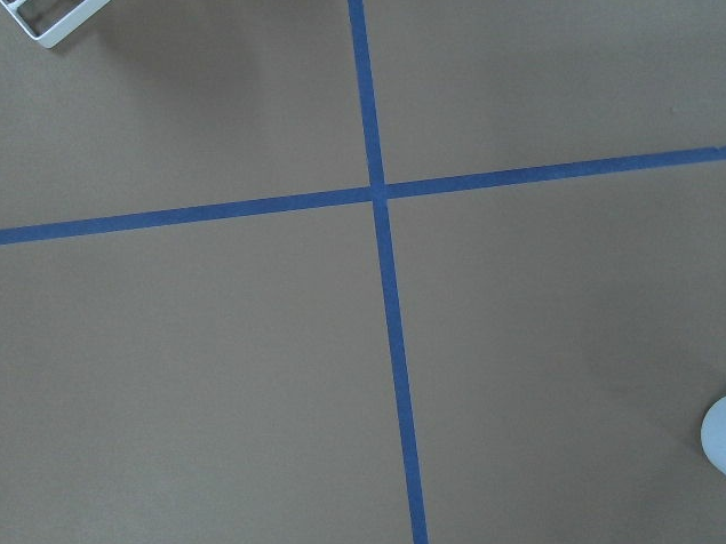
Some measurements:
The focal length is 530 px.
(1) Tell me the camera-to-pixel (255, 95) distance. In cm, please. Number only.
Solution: 35
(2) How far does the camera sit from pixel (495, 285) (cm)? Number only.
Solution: 36
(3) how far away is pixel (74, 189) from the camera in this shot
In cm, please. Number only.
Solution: 35
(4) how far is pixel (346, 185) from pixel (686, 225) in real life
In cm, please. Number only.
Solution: 23
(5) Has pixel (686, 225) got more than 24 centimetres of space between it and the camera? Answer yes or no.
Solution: Yes
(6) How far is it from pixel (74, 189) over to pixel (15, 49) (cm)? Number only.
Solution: 10
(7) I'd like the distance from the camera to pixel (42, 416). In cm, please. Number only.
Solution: 36
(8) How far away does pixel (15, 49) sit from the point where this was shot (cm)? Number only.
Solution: 35
